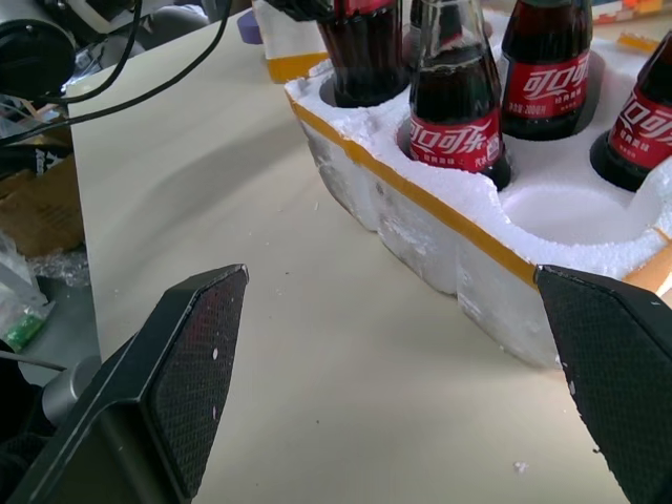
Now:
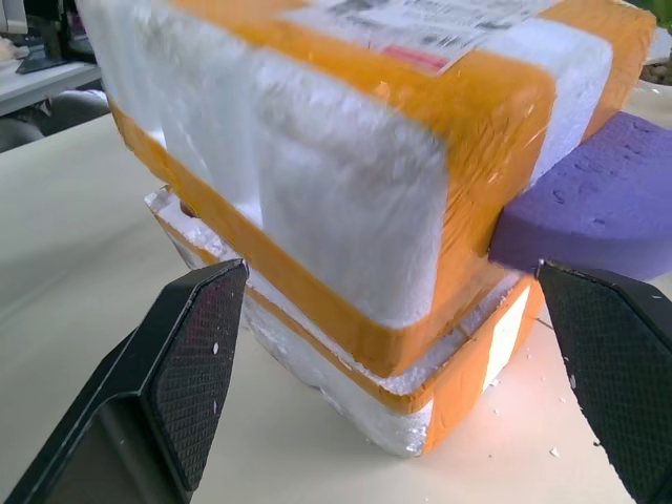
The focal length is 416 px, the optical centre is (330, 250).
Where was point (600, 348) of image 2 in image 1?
on the gripper
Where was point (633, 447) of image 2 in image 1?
on the gripper
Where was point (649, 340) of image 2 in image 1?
on the gripper
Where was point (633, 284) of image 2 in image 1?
on the gripper
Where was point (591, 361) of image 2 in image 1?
on the gripper
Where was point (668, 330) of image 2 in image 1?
on the gripper
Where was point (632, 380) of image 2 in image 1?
on the gripper
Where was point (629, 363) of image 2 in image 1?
on the gripper
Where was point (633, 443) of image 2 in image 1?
on the gripper
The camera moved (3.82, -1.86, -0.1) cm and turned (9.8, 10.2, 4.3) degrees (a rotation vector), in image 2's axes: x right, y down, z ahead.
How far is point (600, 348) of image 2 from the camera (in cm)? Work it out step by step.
In image 1: it moves with the camera, so can't triangulate
Depth by eye ~ 7.7 cm
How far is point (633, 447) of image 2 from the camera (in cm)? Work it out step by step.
In image 1: it moves with the camera, so can't triangulate
Depth by eye ~ 6.8 cm
